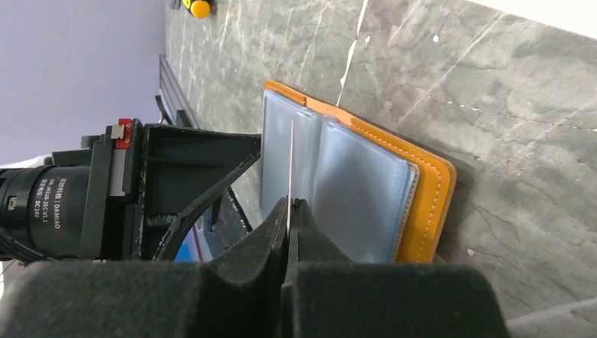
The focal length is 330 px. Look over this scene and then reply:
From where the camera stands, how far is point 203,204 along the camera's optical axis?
8.83 inches

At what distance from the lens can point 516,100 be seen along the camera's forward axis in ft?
0.310

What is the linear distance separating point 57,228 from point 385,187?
7.17 inches

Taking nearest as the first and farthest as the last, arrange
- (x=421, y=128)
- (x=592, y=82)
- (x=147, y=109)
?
(x=592, y=82), (x=421, y=128), (x=147, y=109)

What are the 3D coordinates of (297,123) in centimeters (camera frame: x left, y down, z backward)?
(0.0, -2.5, -18.7)

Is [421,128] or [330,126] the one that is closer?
[421,128]

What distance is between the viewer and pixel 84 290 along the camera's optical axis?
32mm

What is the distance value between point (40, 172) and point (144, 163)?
59mm

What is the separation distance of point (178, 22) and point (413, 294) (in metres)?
0.530

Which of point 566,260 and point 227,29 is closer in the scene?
point 566,260

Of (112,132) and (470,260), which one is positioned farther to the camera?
(112,132)

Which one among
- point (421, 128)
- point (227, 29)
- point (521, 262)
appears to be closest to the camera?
point (521, 262)

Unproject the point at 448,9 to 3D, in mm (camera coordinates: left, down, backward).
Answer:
(-51, -54, -110)

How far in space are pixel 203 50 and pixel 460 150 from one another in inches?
13.19

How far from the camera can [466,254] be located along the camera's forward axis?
0.115 m

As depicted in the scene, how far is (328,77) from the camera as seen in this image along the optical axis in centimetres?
17.4

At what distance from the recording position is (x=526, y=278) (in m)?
0.098

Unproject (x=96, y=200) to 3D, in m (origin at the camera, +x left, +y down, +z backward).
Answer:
(0.112, 0.017, -0.186)

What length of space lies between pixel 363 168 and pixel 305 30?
0.309ft

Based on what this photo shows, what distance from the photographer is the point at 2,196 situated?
188 millimetres

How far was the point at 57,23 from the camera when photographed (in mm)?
532

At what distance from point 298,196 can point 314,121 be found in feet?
0.160

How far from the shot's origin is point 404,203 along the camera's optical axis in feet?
0.404
